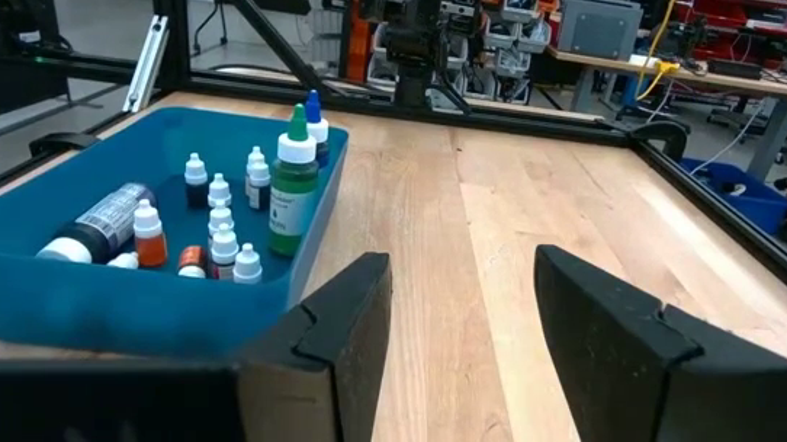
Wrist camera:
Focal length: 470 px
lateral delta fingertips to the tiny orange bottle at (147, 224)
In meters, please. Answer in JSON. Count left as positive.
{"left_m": 0.19}
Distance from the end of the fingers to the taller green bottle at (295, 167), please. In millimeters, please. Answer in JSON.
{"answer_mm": 257}
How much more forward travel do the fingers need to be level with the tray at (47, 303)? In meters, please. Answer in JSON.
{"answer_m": 0.10}
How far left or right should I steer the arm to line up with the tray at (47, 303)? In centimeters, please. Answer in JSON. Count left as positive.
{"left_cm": 20}
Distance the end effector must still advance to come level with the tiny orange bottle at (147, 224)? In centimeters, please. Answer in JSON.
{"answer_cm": 19}
